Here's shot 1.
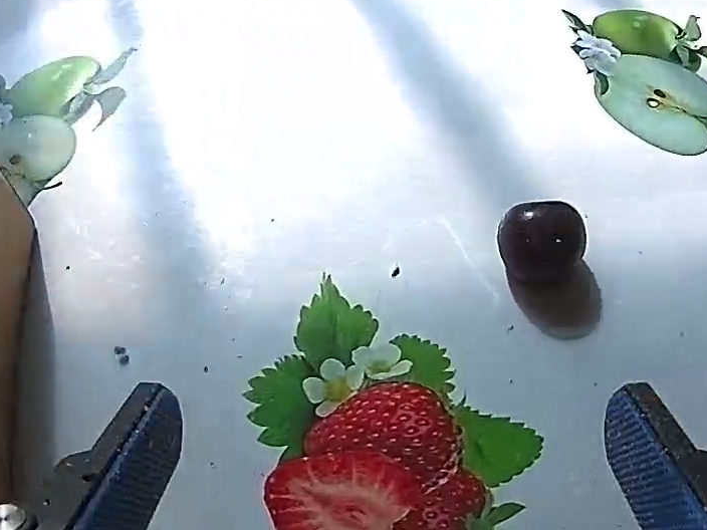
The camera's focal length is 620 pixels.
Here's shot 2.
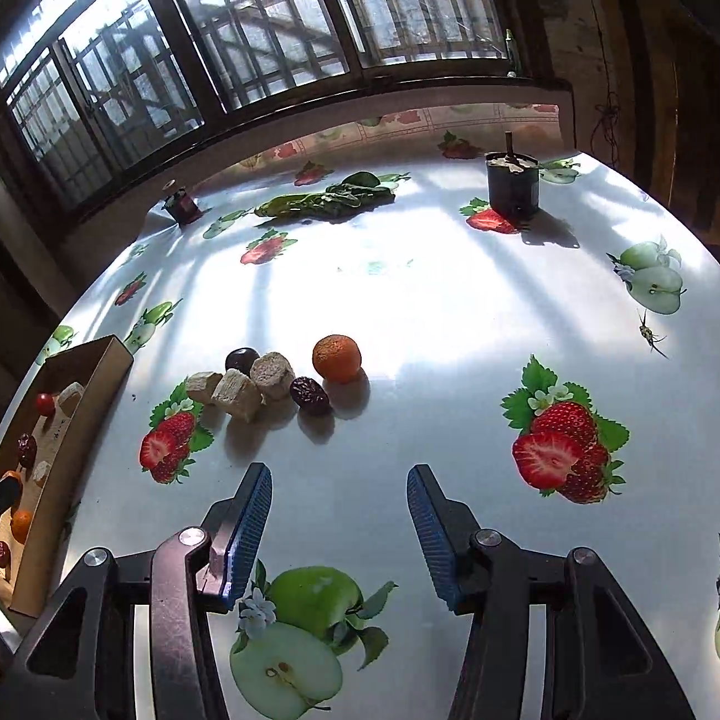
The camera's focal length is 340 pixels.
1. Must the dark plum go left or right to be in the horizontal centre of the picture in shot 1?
left
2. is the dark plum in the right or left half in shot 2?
left
